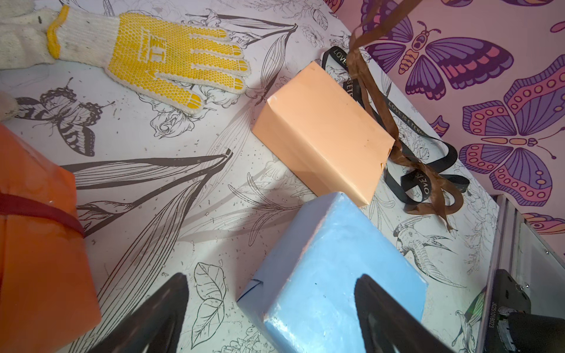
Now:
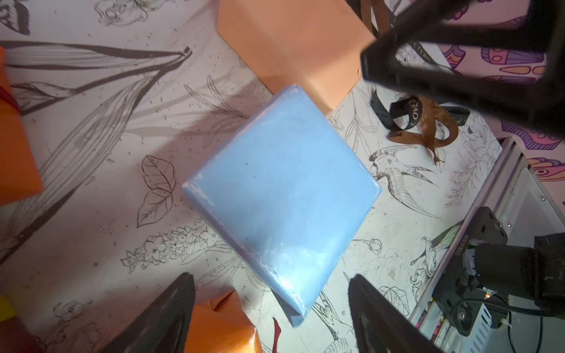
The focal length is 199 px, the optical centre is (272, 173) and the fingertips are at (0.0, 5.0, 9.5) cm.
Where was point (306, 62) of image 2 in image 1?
[340, 164]
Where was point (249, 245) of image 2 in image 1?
out of view
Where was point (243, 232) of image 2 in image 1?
out of view
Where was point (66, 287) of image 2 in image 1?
out of view
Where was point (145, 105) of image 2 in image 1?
[195, 210]
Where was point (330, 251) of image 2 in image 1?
out of view
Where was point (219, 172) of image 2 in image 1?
[296, 299]
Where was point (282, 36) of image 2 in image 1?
[318, 144]
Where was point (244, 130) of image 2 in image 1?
[308, 247]
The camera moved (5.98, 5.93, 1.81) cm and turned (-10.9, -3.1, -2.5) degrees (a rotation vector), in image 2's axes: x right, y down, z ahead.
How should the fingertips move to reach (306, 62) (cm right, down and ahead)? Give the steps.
In image 1: (340, 164)
Lens distortion: small, but non-square pixels can throw off triangulation
Depth by eye ≈ 20.9 cm
Right of the camera ≈ 3.5 cm
Down from the camera ≈ -10.9 cm
From the fingertips = (right, down, depth) - fingertips = (3.5, -10.9, 20.9) - (0.0, 5.0, 9.5) = (3.5, -15.9, 11.4) cm
Is that point where the fingertips would close? no
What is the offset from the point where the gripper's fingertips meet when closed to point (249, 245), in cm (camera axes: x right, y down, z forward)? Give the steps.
In image 1: out of view, so can't triangulate
Depth by eye ≈ 14.2 cm
Right of the camera ≈ -1.7 cm
Down from the camera ≈ 4.9 cm
From the fingertips = (right, down, depth) - fingertips = (-1.7, 4.9, 14.2) - (0.0, 5.0, 9.5) = (-1.7, -0.1, 4.7) cm
Is that point where the fingertips would close? no
